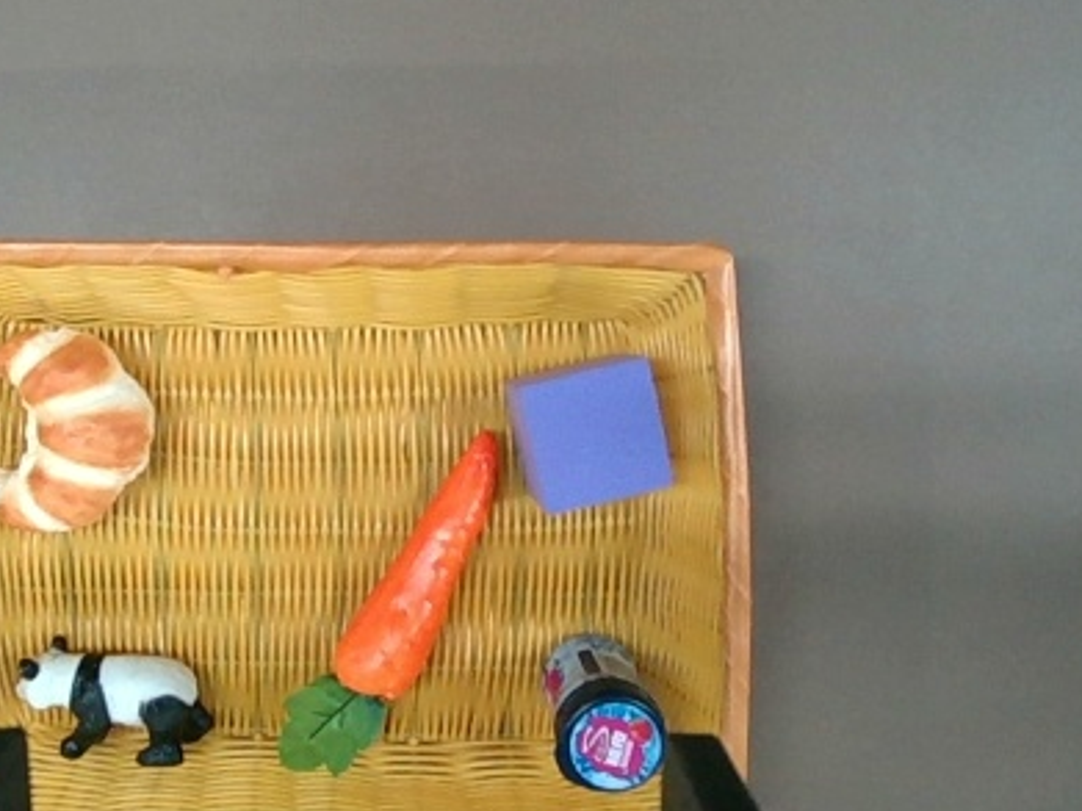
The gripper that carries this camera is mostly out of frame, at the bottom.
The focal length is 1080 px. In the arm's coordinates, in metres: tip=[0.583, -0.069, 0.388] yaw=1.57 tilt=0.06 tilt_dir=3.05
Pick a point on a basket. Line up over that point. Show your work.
Basket: at (322, 380)
Where the gripper would land: (390, 491)
Error right in the picture ~ -0.034 m
Error up in the picture ~ 0.058 m
Picture right, in the arm's axes = (cos(yaw), sin(yaw)) = (cos(1.57), sin(1.57)) = (0.001, 1.000)
Picture up, in the arm's axes = (-sin(yaw), cos(yaw)) = (-1.000, 0.001)
Move = error right * picture right + error up * picture up = -0.034 * (0.001, 1.000) + 0.058 * (-1.000, 0.001) = (-0.058, -0.034) m
New position = tip + move = (0.583, -0.069) + (-0.058, -0.034) = (0.525, -0.103) m
Distance to move = sqrt((-0.058)**2 + (-0.034)**2) = 0.067 m
Lined up before the move (within 0.02 m)? 0.067 >= 0.02, so no
